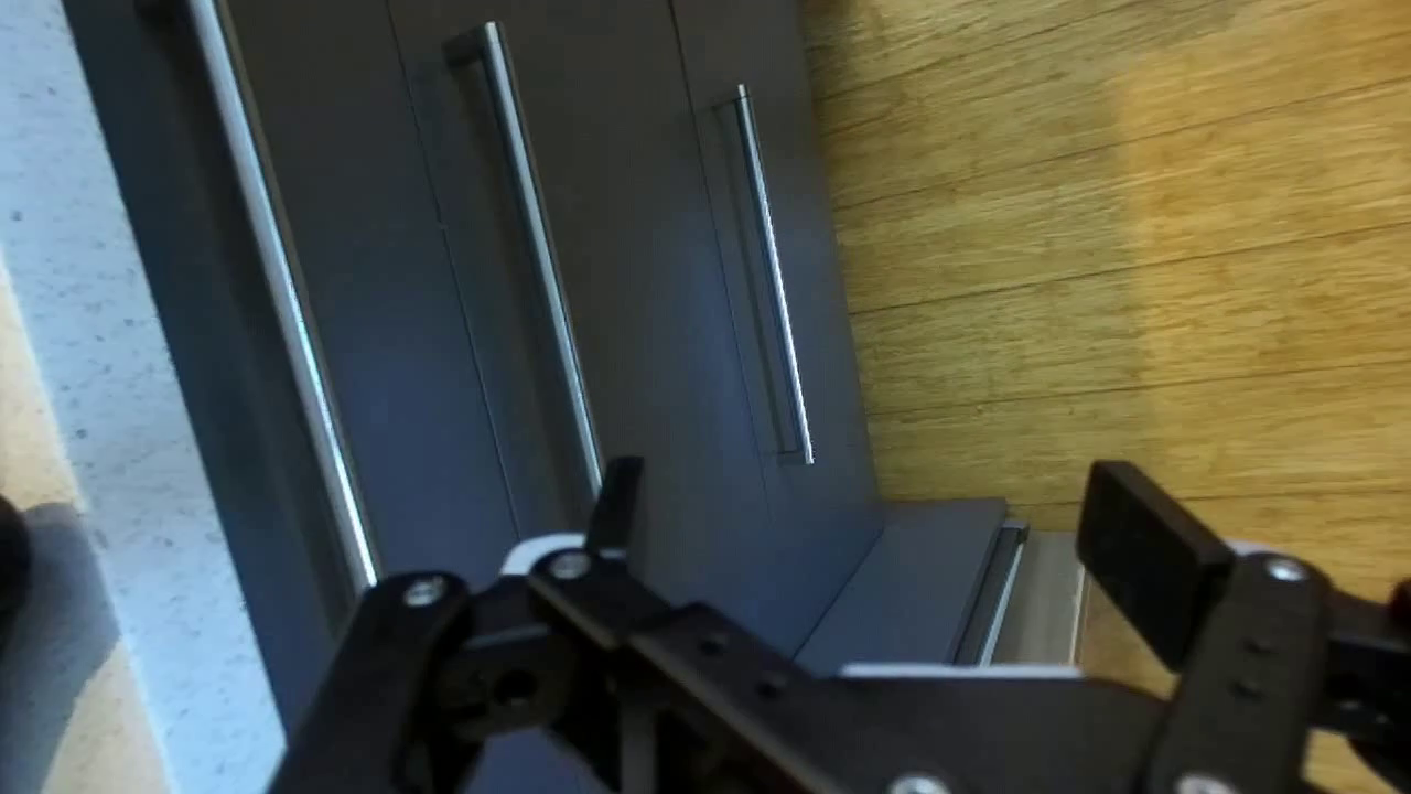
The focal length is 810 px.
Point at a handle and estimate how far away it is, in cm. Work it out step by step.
Position in the image: (742, 92)
Edge pixels: (739, 84), (811, 463)
Size in pixels = √((811 − 739)² + (463 − 84)²) = 386 px
Physical size ≈ 34.6 cm
Depth = focal length × physical size ÷ size in pixels = 810 × 34.6 ÷ 386 = 72.6 cm
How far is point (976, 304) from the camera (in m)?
0.99
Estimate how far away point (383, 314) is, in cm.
37.1
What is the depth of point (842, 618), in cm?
78.0
